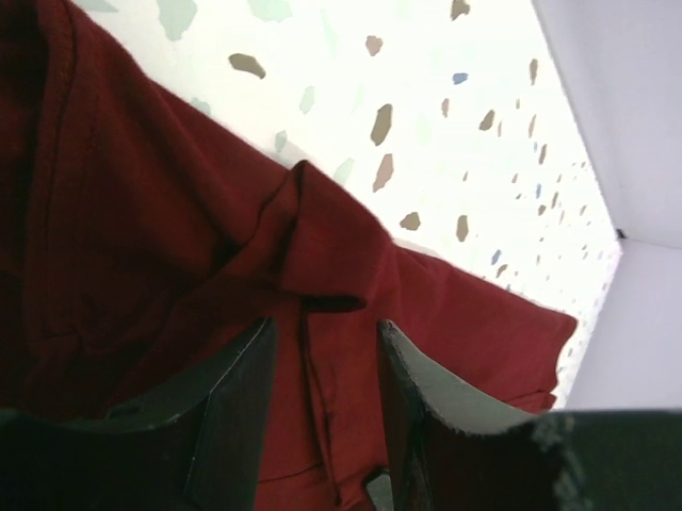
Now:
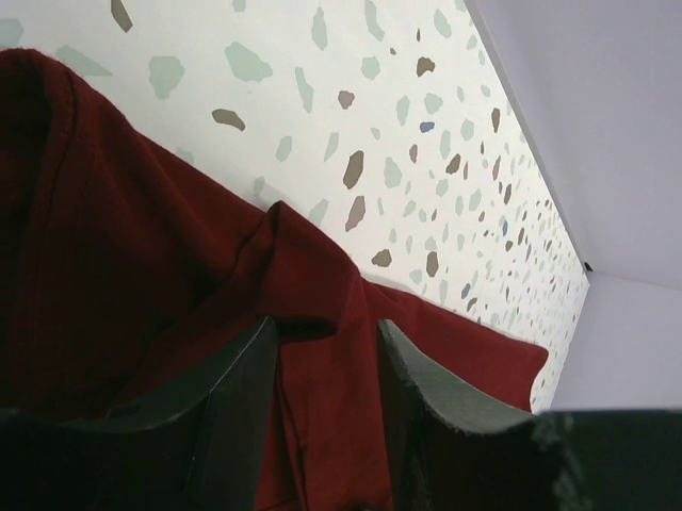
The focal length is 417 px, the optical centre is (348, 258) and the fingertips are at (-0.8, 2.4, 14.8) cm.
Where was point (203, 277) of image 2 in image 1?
[223, 239]
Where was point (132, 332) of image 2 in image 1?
[151, 297]
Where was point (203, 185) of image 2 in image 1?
[221, 139]
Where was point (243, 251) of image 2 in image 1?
[265, 213]
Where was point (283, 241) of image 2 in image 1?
[309, 207]
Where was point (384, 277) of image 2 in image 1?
[412, 241]
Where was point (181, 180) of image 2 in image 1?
[197, 132]
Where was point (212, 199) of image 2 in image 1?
[232, 155]
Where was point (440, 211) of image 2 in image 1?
[472, 171]
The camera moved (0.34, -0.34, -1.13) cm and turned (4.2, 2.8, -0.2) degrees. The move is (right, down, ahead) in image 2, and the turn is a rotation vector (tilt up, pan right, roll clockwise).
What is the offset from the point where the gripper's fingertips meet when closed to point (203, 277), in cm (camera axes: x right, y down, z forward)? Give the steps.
Same point in image 1: (223, 239)
Lens distortion: small
Corrected for the turn = (223, 239) rotated by (-4.2, -2.8, 0.2) degrees = (201, 269)
Disparity in y = 269 − 277 = -8 px, too small to triangulate
Depth ≈ 14.2 cm
Right of the camera = (x − centre x) × depth ÷ focal length = (203 − 348) × 14.2 ÷ 417 = -4.9 cm
Down from the camera = (y − centre y) × depth ÷ focal length = (277 − 258) × 14.2 ÷ 417 = 0.6 cm
Offset = (right, down, depth) − fingertips = (-4.9, 0.6, 14.2) − (-0.8, 2.4, 14.8) = (-4.1, -1.8, -0.6) cm
Between the fingers? maybe
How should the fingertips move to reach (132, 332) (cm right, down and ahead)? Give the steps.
Same point in image 1: (151, 297)
Lens distortion: small
Corrected for the turn = (151, 297) rotated by (-4.2, -2.8, 0.2) degrees = (123, 329)
Disparity in x = 123 − 132 = -9 px, too small to triangulate
Depth ≈ 13.0 cm
Right of the camera = (x − centre x) × depth ÷ focal length = (132 − 348) × 13.0 ÷ 417 = -6.7 cm
Down from the camera = (y − centre y) × depth ÷ focal length = (332 − 258) × 13.0 ÷ 417 = 2.3 cm
Offset = (right, down, depth) − fingertips = (-6.7, 2.3, 13.0) − (-0.8, 2.4, 14.8) = (-5.9, -0.1, -1.8) cm
Between the fingers? no
